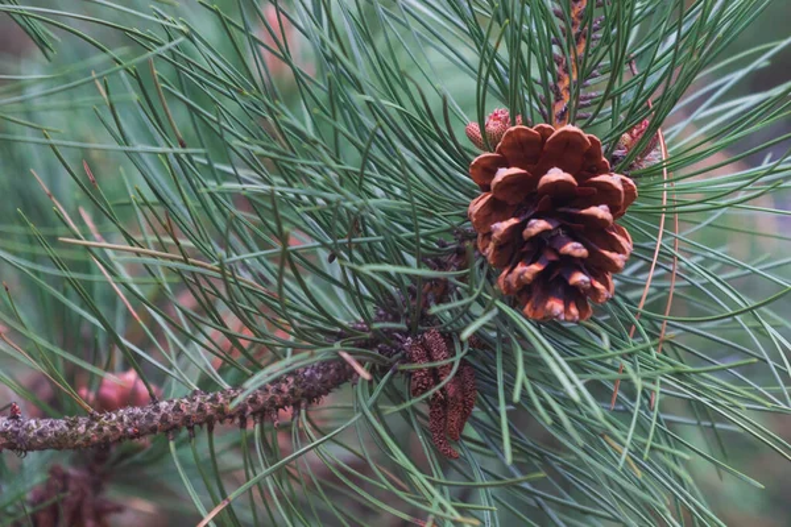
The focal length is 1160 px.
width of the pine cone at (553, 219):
4.5 centimeters
